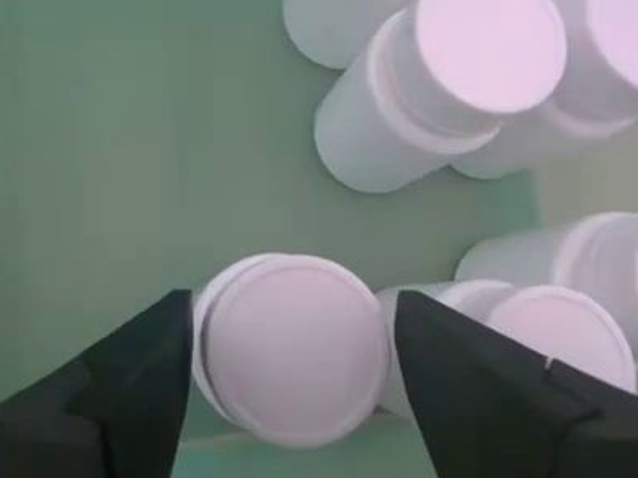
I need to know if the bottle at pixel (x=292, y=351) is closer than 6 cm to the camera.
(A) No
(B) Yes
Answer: A
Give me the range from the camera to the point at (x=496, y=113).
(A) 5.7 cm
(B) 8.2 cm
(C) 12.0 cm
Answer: C
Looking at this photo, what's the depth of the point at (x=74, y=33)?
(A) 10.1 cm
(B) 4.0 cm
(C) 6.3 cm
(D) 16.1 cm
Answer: D
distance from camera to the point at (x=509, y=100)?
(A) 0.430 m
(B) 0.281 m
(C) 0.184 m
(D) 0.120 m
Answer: D
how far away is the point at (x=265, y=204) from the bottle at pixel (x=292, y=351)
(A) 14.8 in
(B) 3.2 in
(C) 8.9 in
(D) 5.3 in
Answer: B
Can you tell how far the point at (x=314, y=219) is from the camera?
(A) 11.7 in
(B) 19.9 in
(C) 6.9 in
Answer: C
